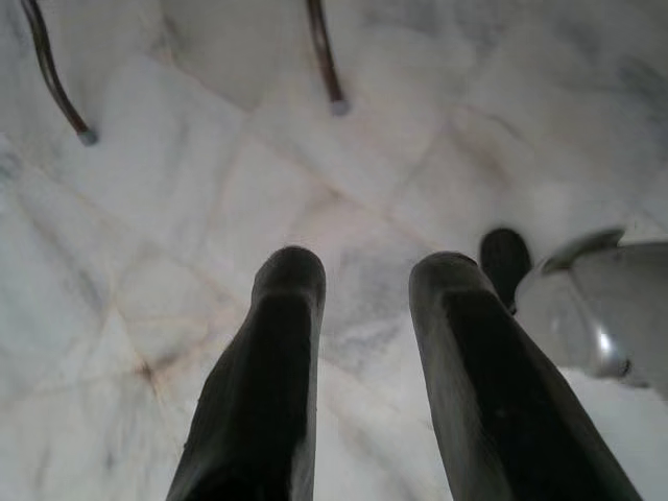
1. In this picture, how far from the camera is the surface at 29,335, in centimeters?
I'd estimate 80.7 cm.
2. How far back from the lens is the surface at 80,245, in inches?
It's about 29.7 in away.
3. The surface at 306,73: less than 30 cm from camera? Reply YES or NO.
NO
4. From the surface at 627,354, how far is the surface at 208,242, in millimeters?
My estimate is 596 mm.
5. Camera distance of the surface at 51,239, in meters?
Roughly 0.769 m from the viewpoint.
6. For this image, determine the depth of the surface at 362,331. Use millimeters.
Estimated at 640 mm.
